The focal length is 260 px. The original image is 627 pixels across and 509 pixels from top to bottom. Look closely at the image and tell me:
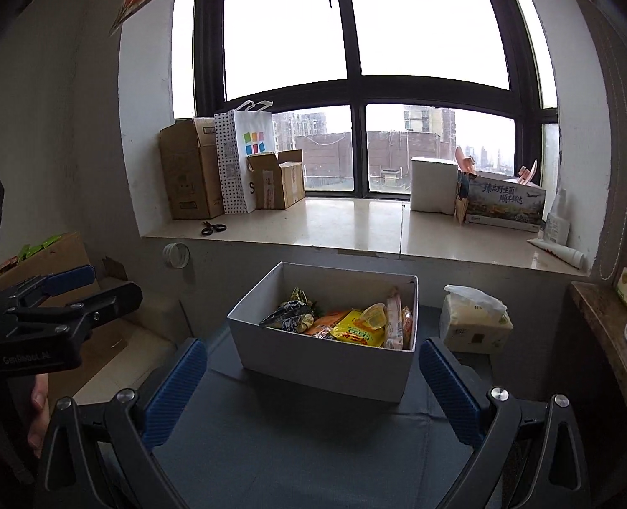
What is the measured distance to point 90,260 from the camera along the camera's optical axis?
44.16 inches

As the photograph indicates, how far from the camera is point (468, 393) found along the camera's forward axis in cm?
6.6

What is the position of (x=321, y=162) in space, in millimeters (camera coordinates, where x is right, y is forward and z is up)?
(38, 1101, 414)

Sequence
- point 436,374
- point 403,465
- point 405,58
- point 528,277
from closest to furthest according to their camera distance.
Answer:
point 436,374
point 403,465
point 528,277
point 405,58

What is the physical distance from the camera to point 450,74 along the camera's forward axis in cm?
73.5

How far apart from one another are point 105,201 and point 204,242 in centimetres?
64.3

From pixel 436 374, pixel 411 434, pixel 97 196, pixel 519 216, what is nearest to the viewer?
pixel 436 374

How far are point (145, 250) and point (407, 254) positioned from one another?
3.011 feet

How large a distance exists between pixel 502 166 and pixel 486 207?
365mm

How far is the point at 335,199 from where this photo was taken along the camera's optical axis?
1062 millimetres

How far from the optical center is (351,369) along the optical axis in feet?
1.108

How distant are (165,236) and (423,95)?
3.614ft

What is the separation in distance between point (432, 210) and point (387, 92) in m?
0.506

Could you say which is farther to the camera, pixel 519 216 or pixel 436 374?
pixel 519 216

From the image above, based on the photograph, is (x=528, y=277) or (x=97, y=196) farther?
(x=97, y=196)

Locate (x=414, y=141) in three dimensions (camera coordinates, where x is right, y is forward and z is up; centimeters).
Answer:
(41.5, 93.4, 47.0)

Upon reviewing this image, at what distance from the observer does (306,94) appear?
0.963 meters

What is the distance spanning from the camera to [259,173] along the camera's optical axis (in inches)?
36.27

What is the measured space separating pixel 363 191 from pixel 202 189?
656 millimetres

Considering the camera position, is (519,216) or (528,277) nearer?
(528,277)

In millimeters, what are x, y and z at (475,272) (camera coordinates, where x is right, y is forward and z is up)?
(361, 489, -35)

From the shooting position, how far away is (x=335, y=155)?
1.070 meters

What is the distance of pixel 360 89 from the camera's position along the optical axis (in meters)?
0.882
